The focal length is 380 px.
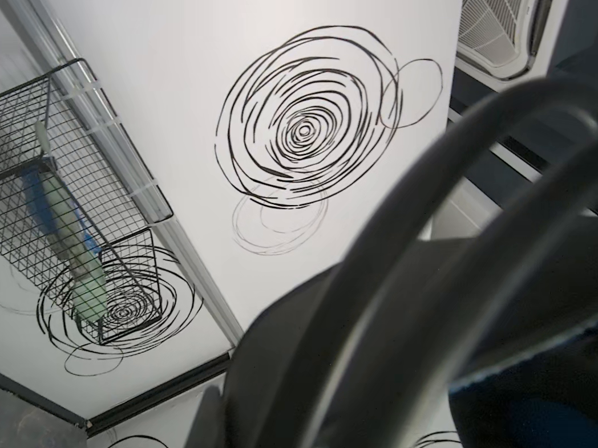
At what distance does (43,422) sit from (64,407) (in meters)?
0.102

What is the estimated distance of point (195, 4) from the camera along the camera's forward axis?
0.417 meters

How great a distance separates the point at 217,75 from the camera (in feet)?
1.601

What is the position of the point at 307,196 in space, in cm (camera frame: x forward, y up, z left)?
(72.2, 5.0, -1.1)

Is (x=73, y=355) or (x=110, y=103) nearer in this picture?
(x=110, y=103)

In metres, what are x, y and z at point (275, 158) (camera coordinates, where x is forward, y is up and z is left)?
(0.628, 0.104, 0.042)

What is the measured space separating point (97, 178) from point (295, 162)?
31.9cm

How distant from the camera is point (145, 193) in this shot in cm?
52.1

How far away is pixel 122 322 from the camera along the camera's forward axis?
2.456ft

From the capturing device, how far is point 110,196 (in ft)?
1.690

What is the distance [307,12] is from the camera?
19.03 inches

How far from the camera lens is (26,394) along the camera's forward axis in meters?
0.722

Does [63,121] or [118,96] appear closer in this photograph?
[63,121]

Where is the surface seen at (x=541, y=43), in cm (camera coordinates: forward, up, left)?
(186.9, 77.6, -107.5)

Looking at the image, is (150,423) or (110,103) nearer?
(110,103)

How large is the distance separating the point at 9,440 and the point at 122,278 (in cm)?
32.3

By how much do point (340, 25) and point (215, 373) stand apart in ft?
2.608

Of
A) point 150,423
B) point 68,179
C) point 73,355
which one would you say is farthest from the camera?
point 150,423

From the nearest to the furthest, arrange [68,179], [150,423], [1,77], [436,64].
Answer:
[1,77]
[68,179]
[436,64]
[150,423]

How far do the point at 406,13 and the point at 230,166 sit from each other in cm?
32.8

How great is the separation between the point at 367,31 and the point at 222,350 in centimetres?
75.3

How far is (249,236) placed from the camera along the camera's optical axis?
0.731 m

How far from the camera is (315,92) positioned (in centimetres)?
57.2
